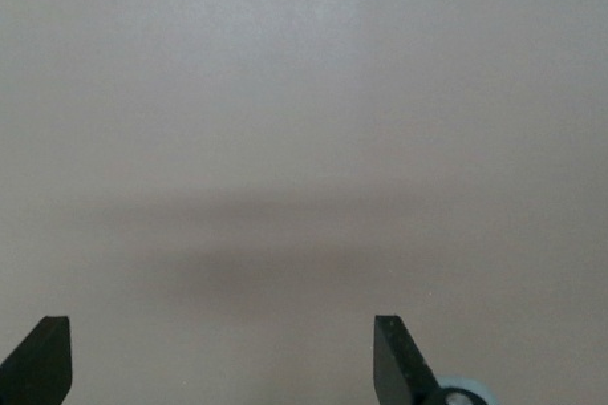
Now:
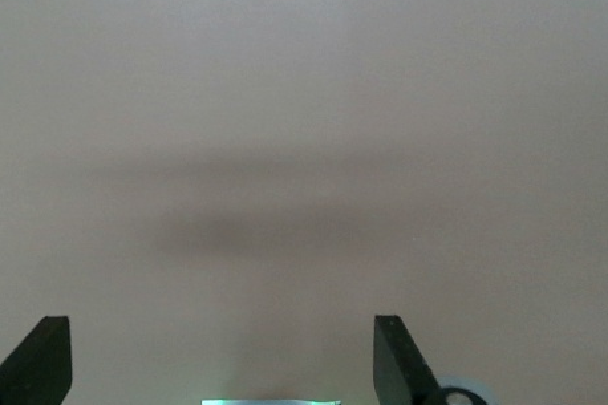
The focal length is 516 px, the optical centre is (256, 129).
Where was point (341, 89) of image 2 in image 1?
[355, 144]
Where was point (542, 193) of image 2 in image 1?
[557, 247]
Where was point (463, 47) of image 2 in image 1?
[474, 102]
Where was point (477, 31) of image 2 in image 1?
[487, 87]
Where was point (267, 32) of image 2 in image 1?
[282, 88]
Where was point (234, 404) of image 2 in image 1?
out of view
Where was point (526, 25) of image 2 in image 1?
[534, 82]
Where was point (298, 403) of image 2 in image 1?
out of view
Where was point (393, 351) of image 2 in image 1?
on the gripper
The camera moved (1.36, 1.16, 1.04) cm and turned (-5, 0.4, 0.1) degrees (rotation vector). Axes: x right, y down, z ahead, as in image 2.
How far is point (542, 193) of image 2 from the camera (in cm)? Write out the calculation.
Same point in image 1: (557, 247)
Lens distortion: small
Corrected for the turn = (557, 247) rotated by (5, -0.4, -0.1) degrees = (548, 200)
Disparity in y = 200 − 193 = 7 px, too small to triangulate
Estimated depth ≈ 65.3 cm
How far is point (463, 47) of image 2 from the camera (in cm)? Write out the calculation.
Same point in image 1: (474, 102)
Lens distortion: small
Corrected for the turn = (474, 102) rotated by (5, -0.4, -0.1) degrees = (471, 56)
Disparity in y = 56 − 47 = 9 px, too small to triangulate
Estimated depth ≈ 61.8 cm
